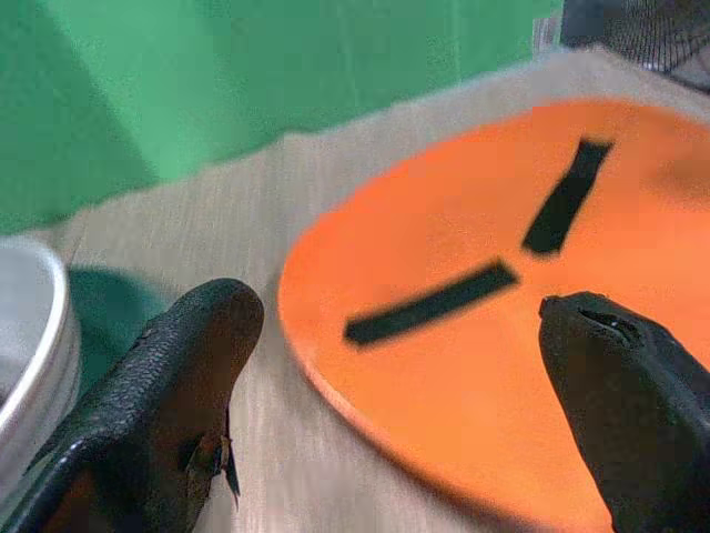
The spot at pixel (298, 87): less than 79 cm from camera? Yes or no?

yes

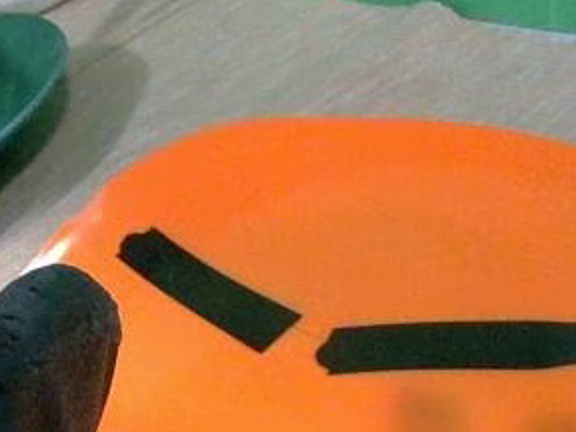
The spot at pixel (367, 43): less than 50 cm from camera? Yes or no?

yes

